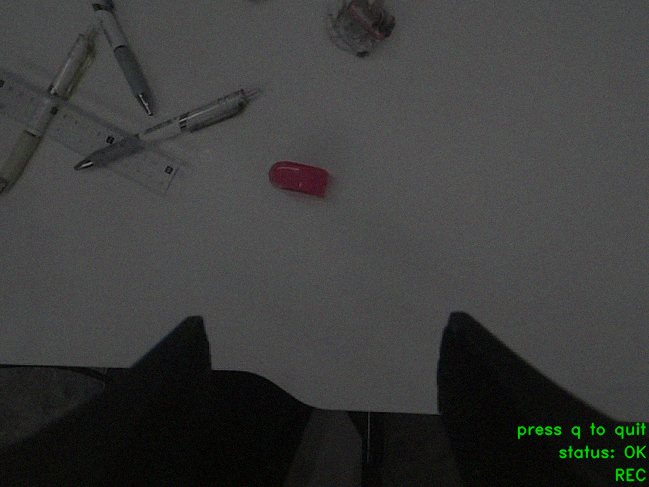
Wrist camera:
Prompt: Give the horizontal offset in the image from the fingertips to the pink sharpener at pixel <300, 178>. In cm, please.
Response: left 1.0

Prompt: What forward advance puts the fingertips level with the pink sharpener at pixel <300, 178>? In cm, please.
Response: 20.7

